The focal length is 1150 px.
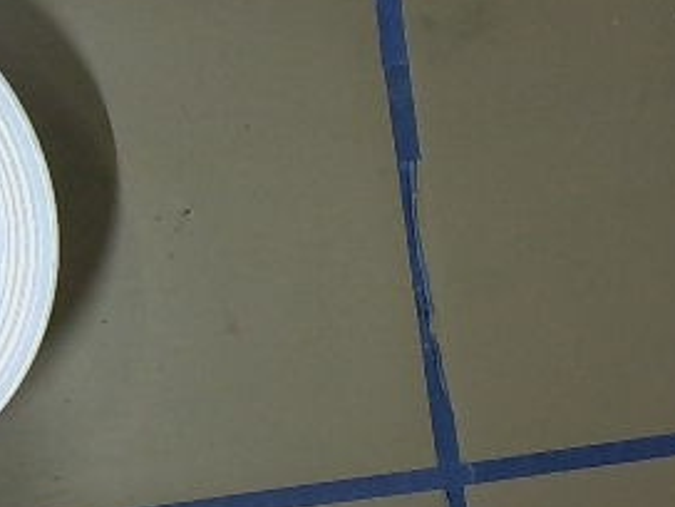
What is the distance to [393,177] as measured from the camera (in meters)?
0.47

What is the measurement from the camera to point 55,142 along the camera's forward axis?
47.7cm

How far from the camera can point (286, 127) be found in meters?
0.47

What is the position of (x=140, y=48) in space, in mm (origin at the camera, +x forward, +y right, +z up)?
(465, -80, 83)

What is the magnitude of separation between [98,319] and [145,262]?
3.2cm

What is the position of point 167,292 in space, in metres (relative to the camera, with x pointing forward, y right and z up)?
(0.492, -0.071, -0.016)

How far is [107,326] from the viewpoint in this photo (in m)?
0.50

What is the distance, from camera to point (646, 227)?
47.7 centimetres

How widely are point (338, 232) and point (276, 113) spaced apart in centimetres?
5.6

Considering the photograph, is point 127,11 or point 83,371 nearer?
point 127,11

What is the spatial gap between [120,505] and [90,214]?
0.423ft

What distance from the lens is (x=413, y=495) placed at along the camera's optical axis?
1.684 ft

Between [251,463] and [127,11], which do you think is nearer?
[127,11]

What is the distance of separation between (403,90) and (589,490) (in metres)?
0.19

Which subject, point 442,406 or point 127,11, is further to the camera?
point 442,406

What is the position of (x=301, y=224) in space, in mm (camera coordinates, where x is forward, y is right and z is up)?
(482, -15, 12)

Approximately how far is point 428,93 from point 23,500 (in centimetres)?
24.8

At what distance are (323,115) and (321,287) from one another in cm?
7.3

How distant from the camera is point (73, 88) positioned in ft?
1.54

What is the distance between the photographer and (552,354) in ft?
1.62

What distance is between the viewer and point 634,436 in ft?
1.65
